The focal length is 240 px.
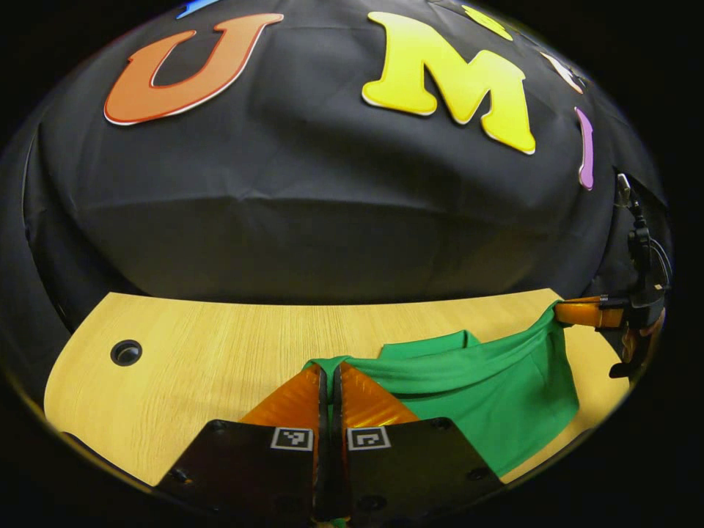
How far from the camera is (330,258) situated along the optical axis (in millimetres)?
329

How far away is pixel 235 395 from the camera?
0.181 metres

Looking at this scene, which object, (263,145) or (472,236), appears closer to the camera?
(263,145)

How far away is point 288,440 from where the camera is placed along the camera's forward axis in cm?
5.7

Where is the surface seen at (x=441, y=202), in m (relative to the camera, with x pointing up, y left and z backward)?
(0.101, -0.132, -0.316)

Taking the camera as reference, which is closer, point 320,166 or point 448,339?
point 320,166

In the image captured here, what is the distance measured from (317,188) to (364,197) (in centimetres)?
6.2

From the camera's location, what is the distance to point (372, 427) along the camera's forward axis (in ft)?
0.220

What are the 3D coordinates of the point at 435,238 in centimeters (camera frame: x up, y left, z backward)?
(4.5, -13.0, -34.7)

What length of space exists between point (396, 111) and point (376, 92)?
40mm

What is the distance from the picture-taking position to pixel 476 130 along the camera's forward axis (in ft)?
0.880

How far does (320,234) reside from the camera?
30.8 cm

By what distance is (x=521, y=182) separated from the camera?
32.1 cm

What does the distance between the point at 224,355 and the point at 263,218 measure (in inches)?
7.90

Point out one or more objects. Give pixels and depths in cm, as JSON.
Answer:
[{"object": "green shirt", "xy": [489, 389], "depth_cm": 20.9}, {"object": "wooden table", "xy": [196, 352], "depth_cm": 22.1}]

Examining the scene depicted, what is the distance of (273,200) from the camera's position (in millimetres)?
272

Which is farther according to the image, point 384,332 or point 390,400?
point 384,332

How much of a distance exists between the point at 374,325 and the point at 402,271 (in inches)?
4.23
